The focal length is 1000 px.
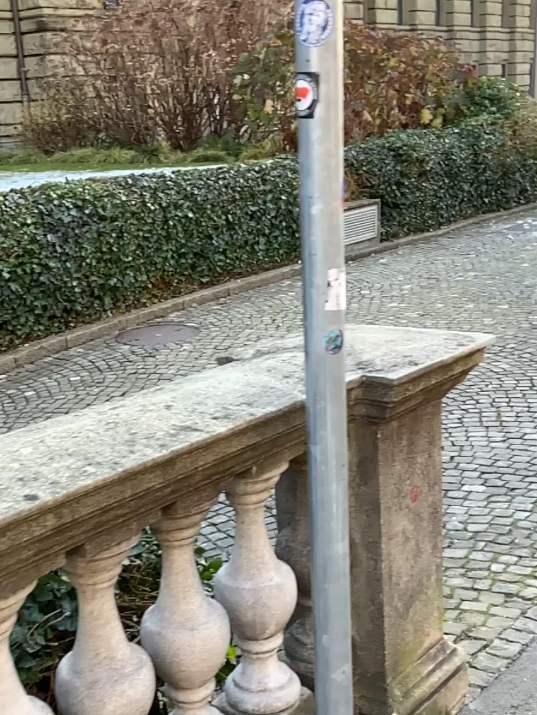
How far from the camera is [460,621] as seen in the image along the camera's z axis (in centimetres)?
336

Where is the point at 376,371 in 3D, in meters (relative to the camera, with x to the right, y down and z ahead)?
(0.25, 0.03, 2.39)

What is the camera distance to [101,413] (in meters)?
1.91

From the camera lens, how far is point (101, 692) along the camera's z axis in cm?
191

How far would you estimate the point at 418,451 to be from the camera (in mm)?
2625

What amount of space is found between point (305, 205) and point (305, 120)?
0.48ft

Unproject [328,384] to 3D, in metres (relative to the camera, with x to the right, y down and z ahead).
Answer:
(0.12, 0.06, 2.02)

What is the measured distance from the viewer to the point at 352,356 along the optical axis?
7.97 ft

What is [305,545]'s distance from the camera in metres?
2.52

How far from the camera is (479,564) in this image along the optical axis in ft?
12.6

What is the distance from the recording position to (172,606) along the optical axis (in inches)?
82.1

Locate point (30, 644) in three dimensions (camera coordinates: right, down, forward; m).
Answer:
(-0.46, 0.56, 1.89)

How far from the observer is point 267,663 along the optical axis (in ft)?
7.93
